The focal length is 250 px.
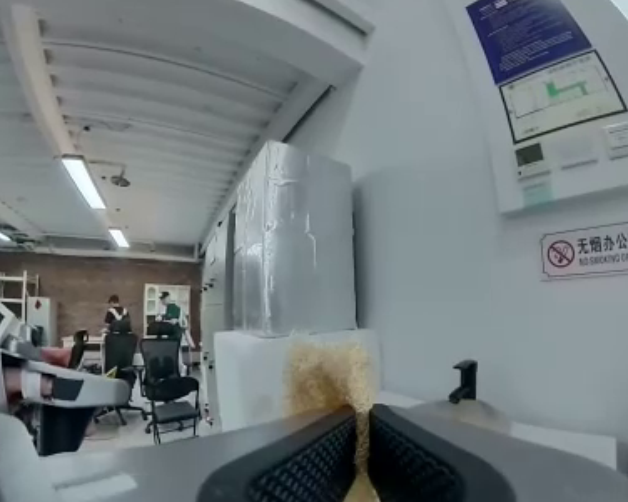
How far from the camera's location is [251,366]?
64.4cm

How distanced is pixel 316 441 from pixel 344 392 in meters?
0.029

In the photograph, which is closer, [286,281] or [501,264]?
[501,264]

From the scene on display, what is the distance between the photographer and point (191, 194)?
3366mm

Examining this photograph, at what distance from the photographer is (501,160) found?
54.2 centimetres

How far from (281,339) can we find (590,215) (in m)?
0.877

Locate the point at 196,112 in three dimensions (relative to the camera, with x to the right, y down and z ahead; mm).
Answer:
(-998, -1149, 1980)

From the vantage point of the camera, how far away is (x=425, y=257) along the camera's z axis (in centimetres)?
76.5

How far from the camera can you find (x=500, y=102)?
55.3cm

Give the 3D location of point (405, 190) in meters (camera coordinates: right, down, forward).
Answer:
(0.326, -0.228, 0.883)

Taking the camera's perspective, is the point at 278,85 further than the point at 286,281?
Yes

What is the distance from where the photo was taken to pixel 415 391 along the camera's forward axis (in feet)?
2.316

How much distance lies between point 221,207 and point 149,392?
8.446ft

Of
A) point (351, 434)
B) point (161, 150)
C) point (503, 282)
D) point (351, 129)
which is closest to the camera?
point (351, 434)

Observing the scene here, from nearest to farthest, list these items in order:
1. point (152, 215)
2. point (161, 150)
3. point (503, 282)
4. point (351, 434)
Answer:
point (351, 434) → point (503, 282) → point (161, 150) → point (152, 215)

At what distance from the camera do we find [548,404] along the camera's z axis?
0.364 m

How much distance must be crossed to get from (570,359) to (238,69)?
2253 millimetres

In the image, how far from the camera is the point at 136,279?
4766 mm

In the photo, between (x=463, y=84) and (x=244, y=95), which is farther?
(x=244, y=95)

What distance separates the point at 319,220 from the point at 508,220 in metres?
0.617

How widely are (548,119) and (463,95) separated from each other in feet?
1.095

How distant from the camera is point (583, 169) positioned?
1.174 ft

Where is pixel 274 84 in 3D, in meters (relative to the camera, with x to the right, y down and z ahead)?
(-0.322, -1.222, 1.746)
